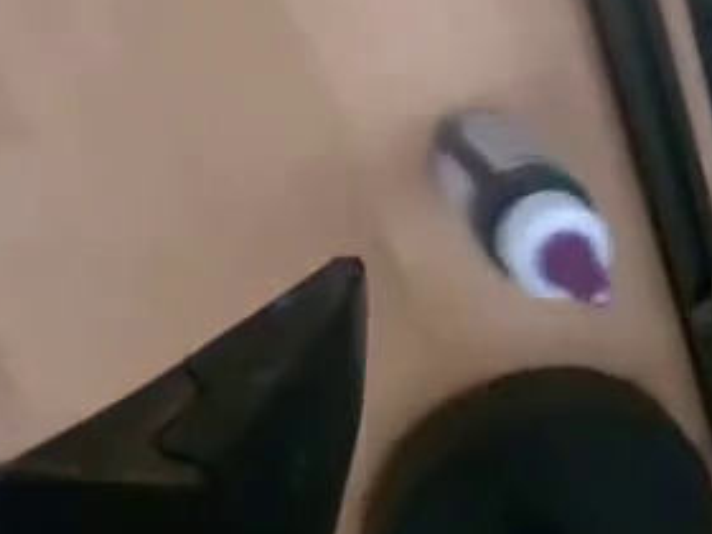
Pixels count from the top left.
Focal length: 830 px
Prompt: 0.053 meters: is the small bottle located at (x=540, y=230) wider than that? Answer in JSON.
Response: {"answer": false}

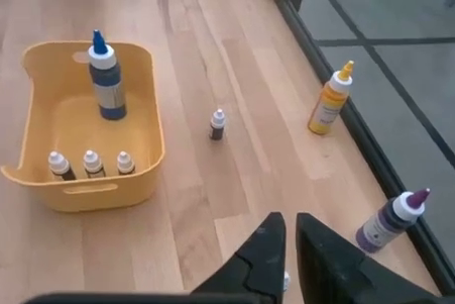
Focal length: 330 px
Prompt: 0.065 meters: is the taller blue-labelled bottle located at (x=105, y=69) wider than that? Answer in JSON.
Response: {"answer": false}

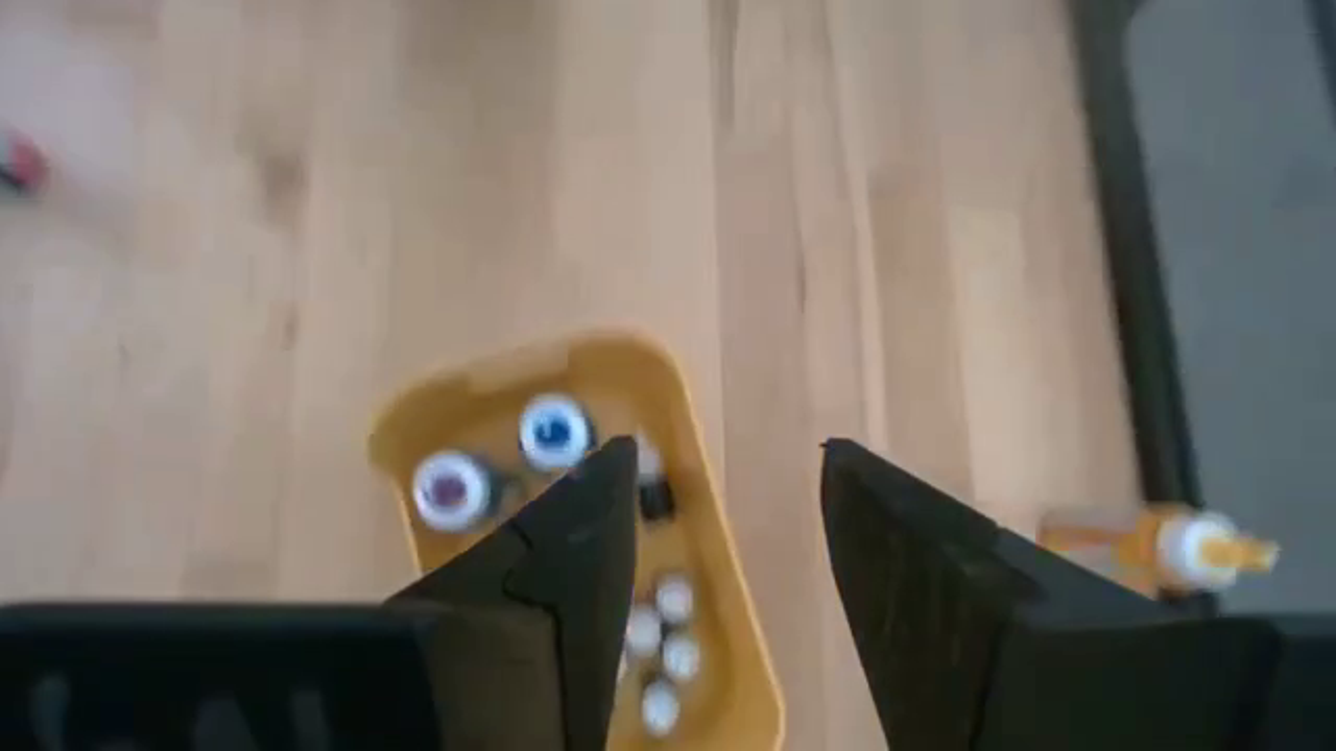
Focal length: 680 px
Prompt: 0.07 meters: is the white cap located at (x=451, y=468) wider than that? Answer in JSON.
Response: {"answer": false}

